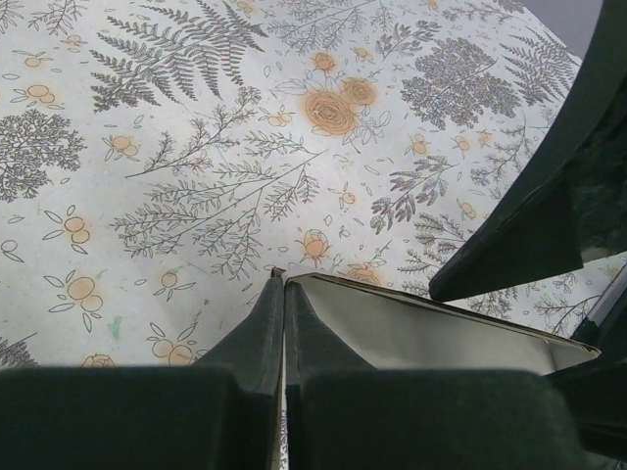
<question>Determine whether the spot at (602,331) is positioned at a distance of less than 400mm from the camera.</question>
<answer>yep</answer>
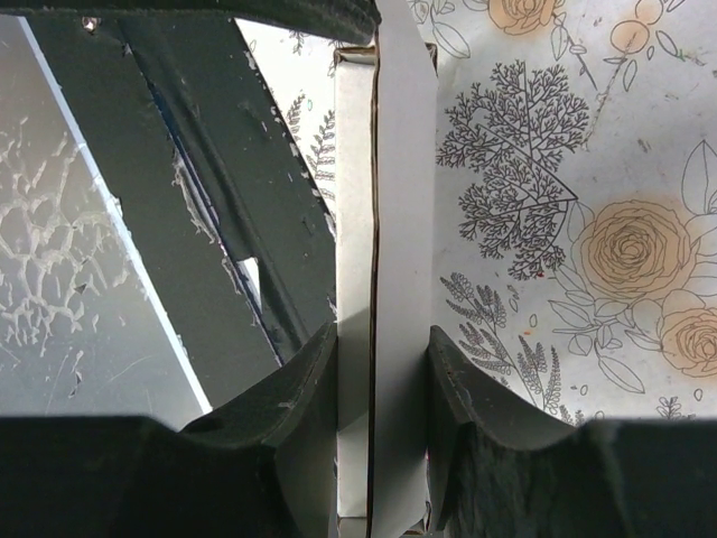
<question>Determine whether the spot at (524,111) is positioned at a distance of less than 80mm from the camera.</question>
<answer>nope</answer>
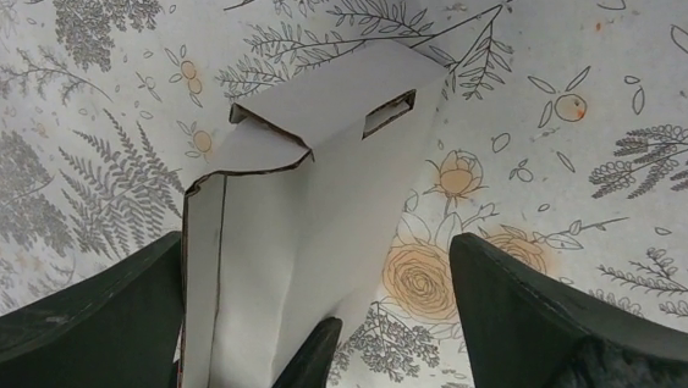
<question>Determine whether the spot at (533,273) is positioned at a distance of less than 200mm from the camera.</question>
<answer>yep</answer>
